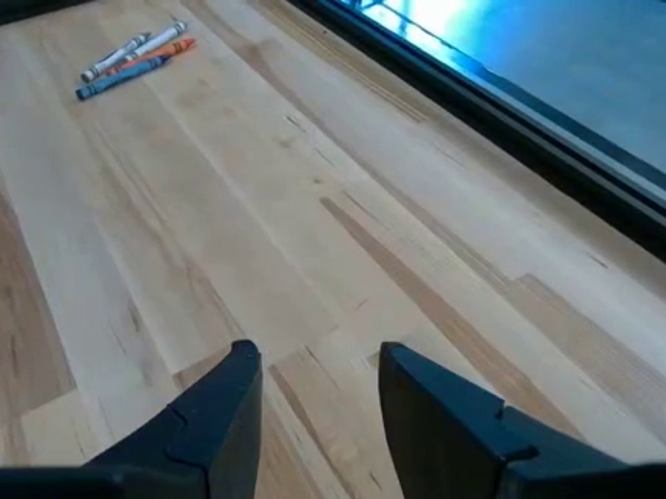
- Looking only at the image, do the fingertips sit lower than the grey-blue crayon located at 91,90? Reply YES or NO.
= YES.
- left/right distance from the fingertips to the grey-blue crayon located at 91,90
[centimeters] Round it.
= 17 left
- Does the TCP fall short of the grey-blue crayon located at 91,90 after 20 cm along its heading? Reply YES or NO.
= YES.
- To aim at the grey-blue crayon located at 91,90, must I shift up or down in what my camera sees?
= up
